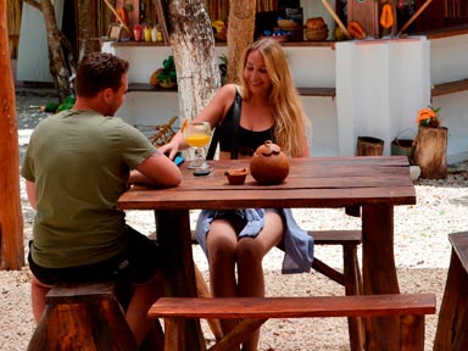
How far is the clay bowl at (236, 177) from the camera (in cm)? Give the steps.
Edge pixels: (224, 173), (248, 173)
Real span: about 9.0 cm
Span in the image = 248 - 224 = 24 px
Focal length: about 1180 px
Depth = focal length * real span / span in the image = 1180 * 9.0 / 24 = 442.5 cm
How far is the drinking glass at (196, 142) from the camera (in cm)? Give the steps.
Edge pixels: (197, 123), (196, 170)
Real span: about 19.2 cm
Span in the image = sqrt((197 - 196)^2 + (170 - 123)^2) = 47 px
Depth = focal length * real span / span in the image = 1180 * 19.2 / 47 = 482.0 cm
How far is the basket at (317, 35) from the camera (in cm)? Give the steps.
Edge pixels: (304, 35), (328, 34)
Real span: about 22.7 cm
Span in the image = sqrt((328 - 304)^2 + (35 - 34)^2) = 24 px
Depth = focal length * real span / span in the image = 1180 * 22.7 / 24 = 1116.1 cm
